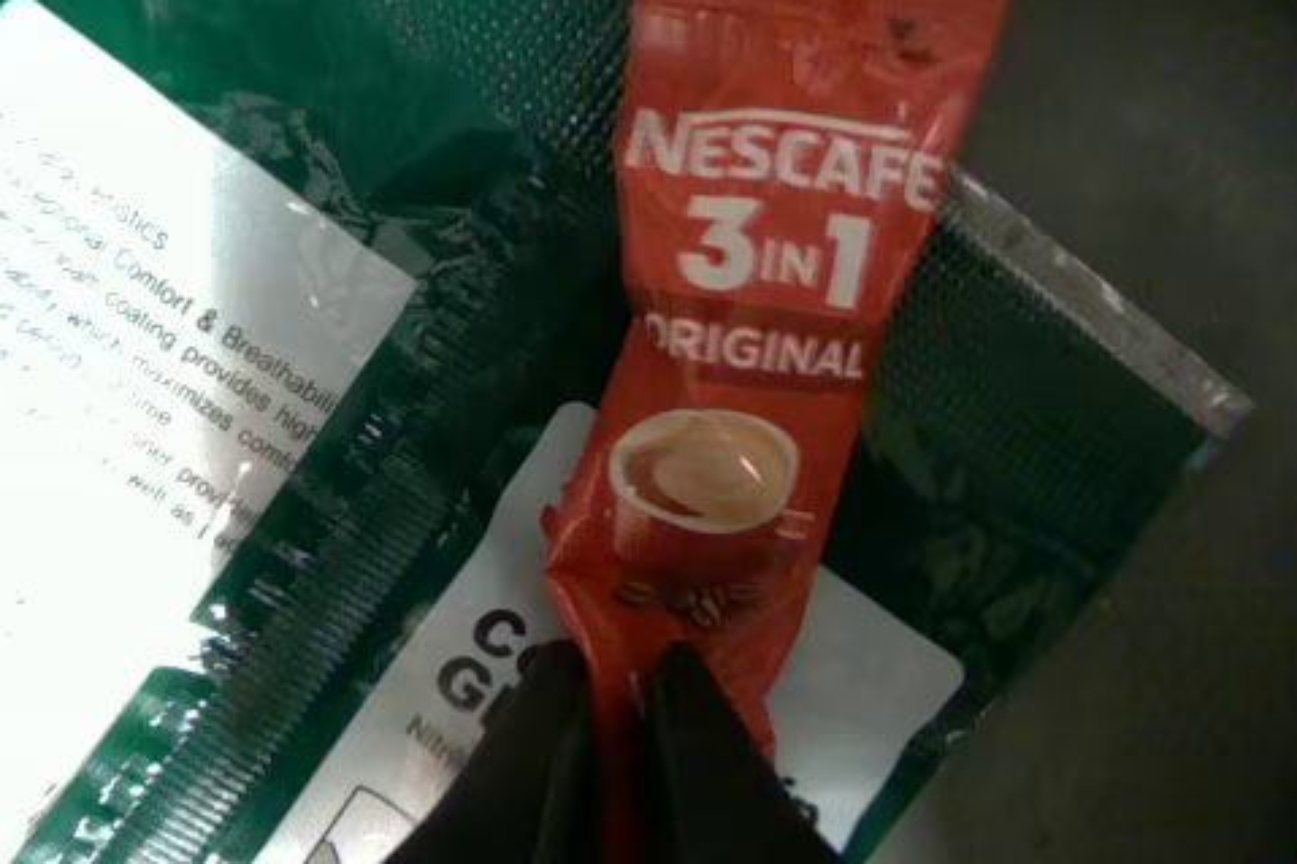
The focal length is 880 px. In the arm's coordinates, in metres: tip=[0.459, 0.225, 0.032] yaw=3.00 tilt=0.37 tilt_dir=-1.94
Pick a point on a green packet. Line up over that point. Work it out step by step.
Green packet: at (196, 304)
Spot straight below the gripper: (599, 689)
Offset right in the image ~ -0.043 m
Offset up in the image ~ 0.041 m
Image right, in the arm's axes = (cos(yaw), sin(yaw)) = (cos(3.00), sin(3.00)) = (-0.990, 0.141)
Image up, in the arm's axes = (-sin(yaw), cos(yaw)) = (-0.141, -0.990)
Move = offset right * image right + offset up * image up = -0.043 * (-0.990, 0.141) + 0.041 * (-0.141, -0.990) = (0.037, -0.047) m
New position = tip + move = (0.459, 0.225) + (0.037, -0.047) = (0.496, 0.178) m
Distance to move = sqrt(0.037**2 + (-0.047)**2) = 0.060 m
Already lined up (within 0.02 m)? 0.060 >= 0.02, so no
